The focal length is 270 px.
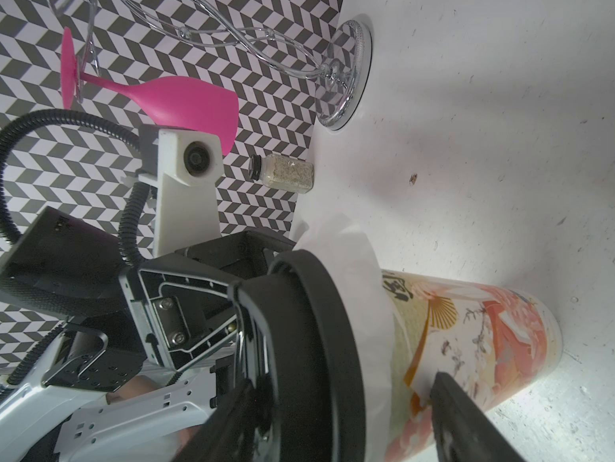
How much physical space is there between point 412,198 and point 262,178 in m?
0.283

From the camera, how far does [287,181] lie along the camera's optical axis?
0.471 m

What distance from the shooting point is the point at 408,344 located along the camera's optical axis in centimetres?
8.6

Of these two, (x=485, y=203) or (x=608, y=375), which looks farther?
(x=485, y=203)

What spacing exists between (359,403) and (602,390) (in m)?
0.182

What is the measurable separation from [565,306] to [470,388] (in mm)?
122

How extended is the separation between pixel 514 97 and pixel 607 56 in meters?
0.050

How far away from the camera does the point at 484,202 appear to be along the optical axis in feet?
0.692

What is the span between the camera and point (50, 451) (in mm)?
329

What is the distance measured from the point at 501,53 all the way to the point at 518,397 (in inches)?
9.69

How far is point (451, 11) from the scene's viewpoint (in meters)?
0.255

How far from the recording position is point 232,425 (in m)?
0.069

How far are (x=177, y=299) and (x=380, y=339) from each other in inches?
4.92

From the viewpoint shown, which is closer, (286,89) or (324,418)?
(324,418)

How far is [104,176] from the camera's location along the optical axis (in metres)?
0.494

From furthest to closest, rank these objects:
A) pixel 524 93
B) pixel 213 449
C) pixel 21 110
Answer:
pixel 21 110 → pixel 524 93 → pixel 213 449

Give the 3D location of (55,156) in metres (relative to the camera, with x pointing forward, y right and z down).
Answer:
(0.456, -0.409, -0.112)

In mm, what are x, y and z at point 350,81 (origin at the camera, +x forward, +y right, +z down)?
(380, 63, -198)

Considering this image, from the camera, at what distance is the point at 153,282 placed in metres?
0.155

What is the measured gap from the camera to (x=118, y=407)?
38.4cm

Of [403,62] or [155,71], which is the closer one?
[403,62]

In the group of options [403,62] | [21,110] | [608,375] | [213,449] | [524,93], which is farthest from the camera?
[21,110]

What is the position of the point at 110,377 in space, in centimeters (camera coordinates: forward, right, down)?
(24.2, -17.4, 12.1)
